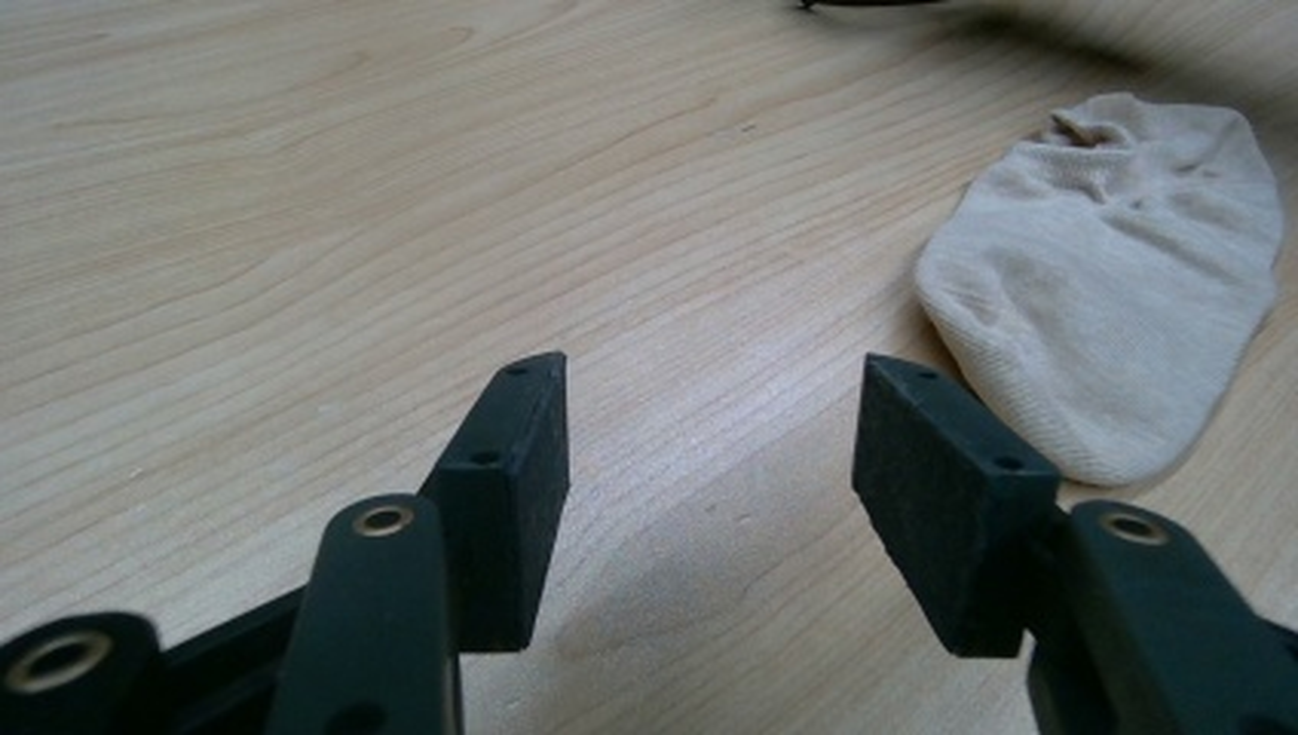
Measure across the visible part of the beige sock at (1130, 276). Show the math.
Physical size ≈ 9.0 cm
Edges: (1007, 153), (1228, 374)
Size in pixels = √((1228 - 1007)² + (374 - 153)²) = 313 px
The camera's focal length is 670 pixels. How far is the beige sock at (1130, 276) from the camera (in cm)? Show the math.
Depth = focal length × physical size / size in pixels = 670 × 9.0 / 313 = 19.3 cm
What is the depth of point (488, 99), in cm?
23.1
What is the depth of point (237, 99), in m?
0.223
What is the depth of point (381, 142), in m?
0.212
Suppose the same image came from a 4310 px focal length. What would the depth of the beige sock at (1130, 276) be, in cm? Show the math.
Depth = focal length × physical size / size in pixels = 4310 × 9.0 / 313 = 123.9 cm
